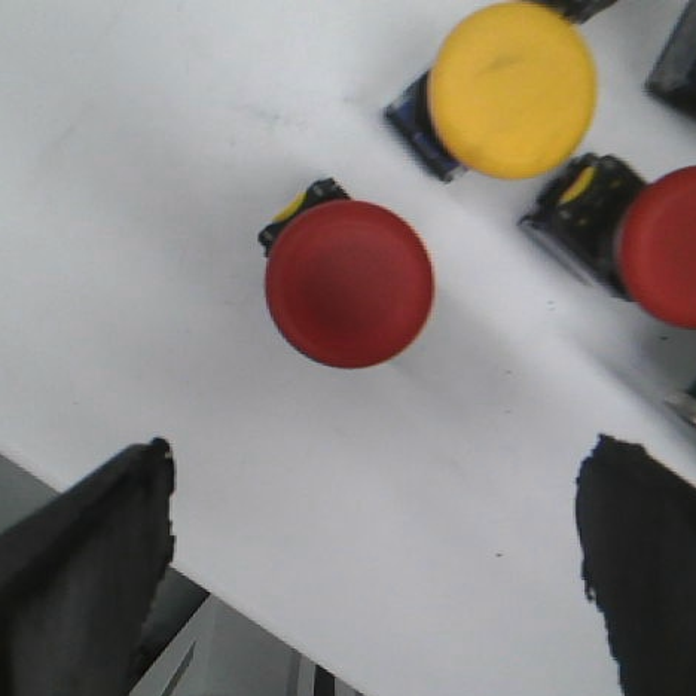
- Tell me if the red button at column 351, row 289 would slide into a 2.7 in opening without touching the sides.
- yep
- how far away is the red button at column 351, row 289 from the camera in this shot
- 6.4 in
